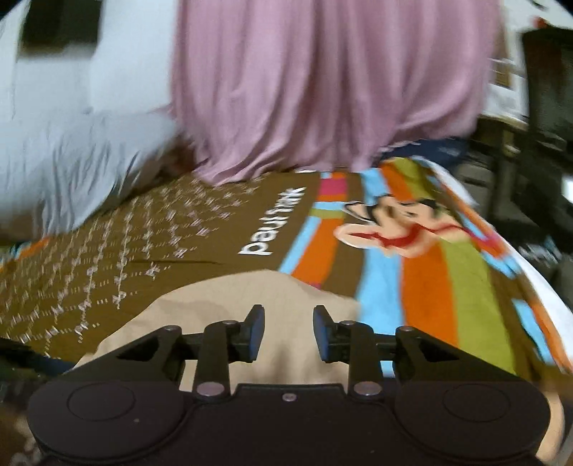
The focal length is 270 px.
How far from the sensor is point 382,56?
955 mm

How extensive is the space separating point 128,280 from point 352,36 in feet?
4.169

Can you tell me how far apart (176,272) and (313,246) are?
0.277 m

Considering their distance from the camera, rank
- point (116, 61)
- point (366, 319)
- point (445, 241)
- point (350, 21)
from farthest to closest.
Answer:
1. point (116, 61)
2. point (350, 21)
3. point (445, 241)
4. point (366, 319)

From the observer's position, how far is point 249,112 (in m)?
0.997

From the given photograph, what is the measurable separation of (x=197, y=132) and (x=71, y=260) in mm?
992

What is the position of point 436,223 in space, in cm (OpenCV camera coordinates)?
(30.3, -4.8, 50.0)

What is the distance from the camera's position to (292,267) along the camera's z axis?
485 millimetres

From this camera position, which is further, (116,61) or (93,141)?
(116,61)

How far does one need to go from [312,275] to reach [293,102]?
0.877m

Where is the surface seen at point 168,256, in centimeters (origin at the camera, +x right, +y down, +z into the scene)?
(-26.0, 2.0, 53.2)

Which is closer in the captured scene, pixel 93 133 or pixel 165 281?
pixel 165 281

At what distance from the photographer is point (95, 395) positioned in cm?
4.3

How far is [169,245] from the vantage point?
575mm

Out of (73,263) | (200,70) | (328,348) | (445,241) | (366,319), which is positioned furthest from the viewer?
(200,70)

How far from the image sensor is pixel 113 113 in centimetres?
90.8

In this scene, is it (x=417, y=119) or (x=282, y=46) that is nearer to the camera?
(x=282, y=46)

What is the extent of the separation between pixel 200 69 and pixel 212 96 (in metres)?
0.174

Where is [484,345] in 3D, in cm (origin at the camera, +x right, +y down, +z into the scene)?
(23.3, 11.9, 24.5)

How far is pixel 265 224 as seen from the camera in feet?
2.114

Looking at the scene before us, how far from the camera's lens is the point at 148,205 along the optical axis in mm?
805

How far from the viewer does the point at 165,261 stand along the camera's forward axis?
0.513 meters

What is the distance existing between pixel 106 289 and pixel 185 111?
114.7 cm
